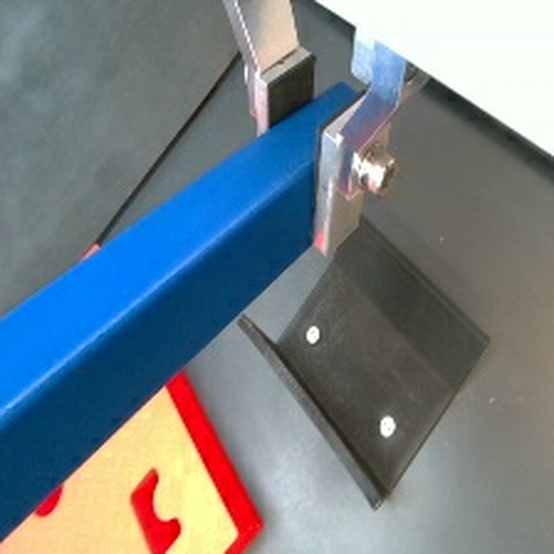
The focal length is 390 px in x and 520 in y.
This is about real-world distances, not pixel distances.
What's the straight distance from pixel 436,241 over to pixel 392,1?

25.6 centimeters

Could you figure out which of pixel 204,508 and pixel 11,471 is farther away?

pixel 204,508

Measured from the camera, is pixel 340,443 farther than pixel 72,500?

no

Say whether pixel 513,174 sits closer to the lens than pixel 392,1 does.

no

